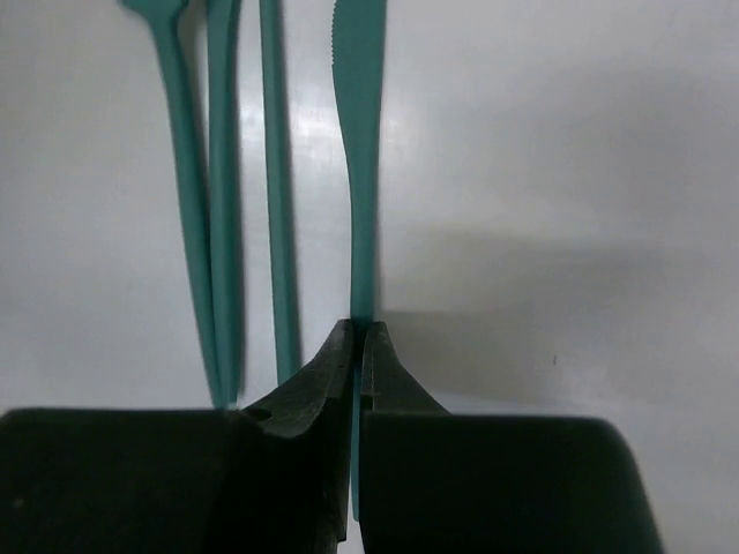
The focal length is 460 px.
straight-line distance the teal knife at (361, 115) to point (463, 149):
3.1 cm.
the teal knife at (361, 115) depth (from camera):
13.2 cm.
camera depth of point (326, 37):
13.1 cm.
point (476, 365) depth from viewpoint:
15.0 cm.
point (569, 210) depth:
13.2 cm.
